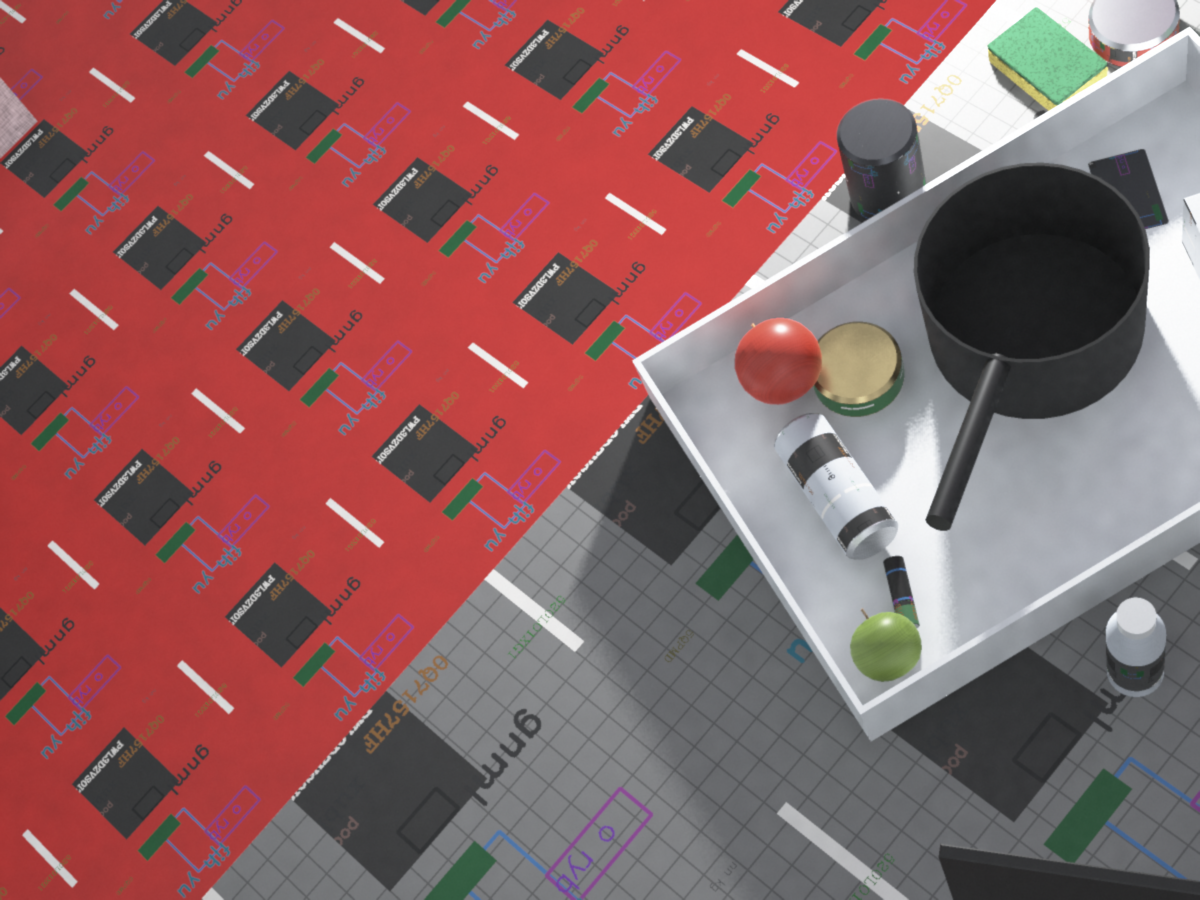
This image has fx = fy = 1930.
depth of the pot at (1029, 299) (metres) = 1.8
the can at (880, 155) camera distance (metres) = 1.8
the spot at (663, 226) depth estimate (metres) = 3.0
